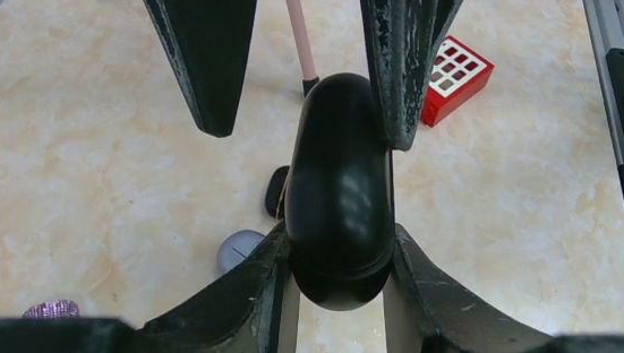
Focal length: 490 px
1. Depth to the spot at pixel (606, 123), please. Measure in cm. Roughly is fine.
Roughly 52 centimetres.
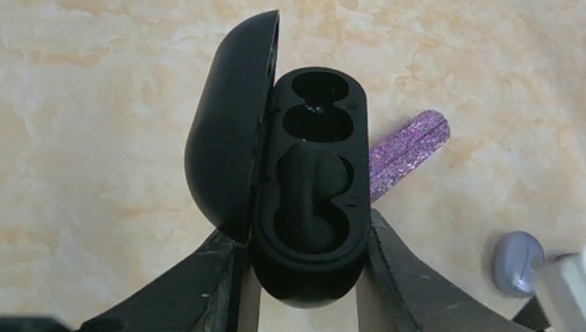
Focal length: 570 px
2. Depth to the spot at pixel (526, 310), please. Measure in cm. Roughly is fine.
Roughly 35 centimetres.
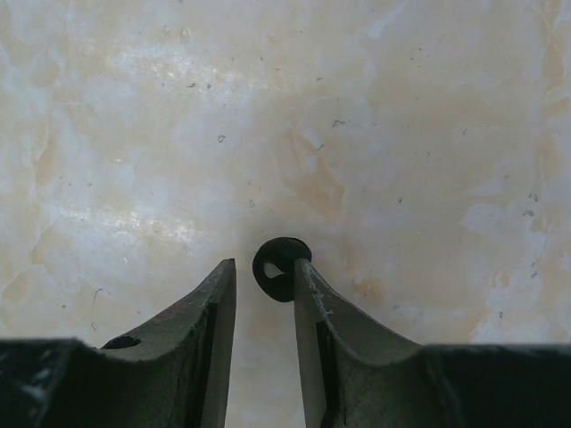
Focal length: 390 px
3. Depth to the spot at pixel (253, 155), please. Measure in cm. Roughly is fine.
Roughly 15 centimetres.
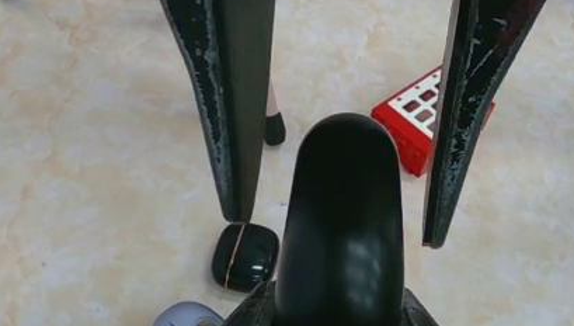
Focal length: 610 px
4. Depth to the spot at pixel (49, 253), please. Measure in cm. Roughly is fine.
Roughly 44 centimetres.
